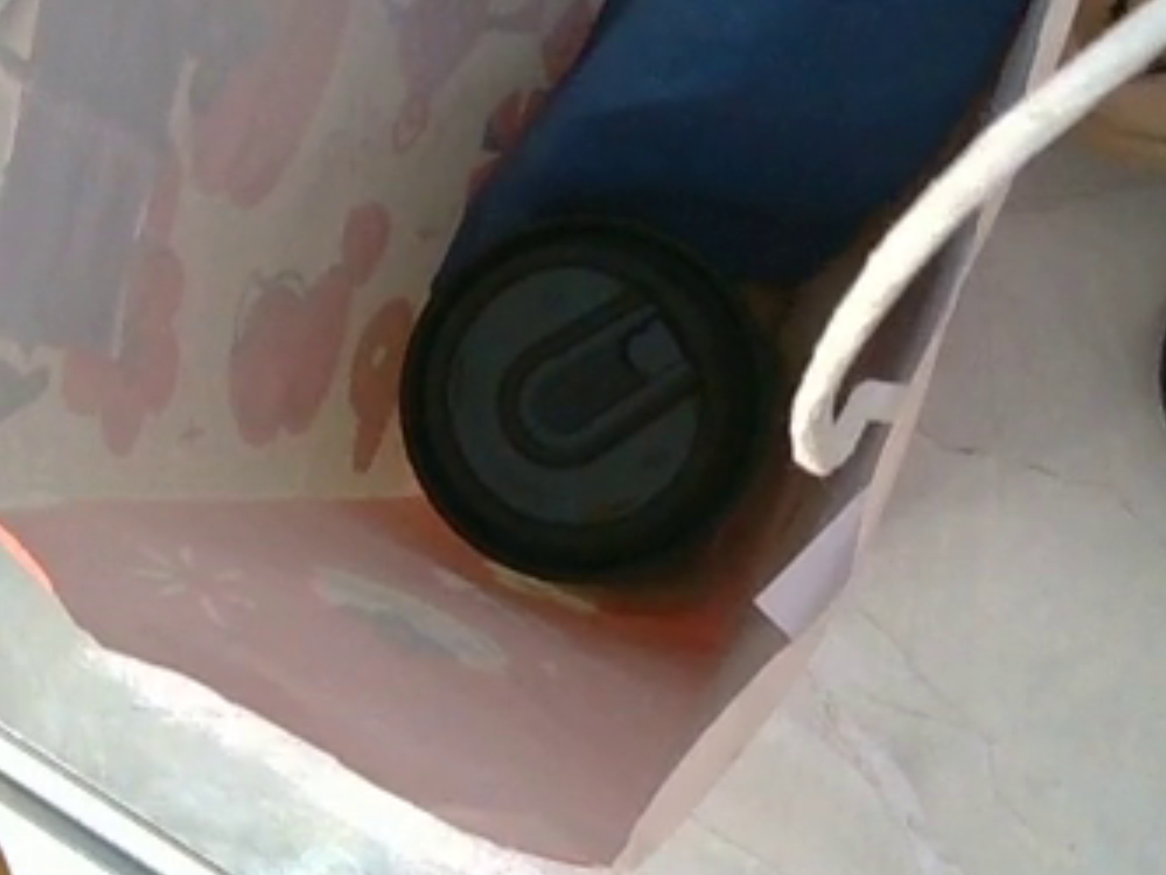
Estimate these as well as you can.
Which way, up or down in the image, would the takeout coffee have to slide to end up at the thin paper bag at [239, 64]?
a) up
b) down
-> a
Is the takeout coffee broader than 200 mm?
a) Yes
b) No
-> b
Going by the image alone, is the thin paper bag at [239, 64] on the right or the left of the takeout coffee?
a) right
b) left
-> b
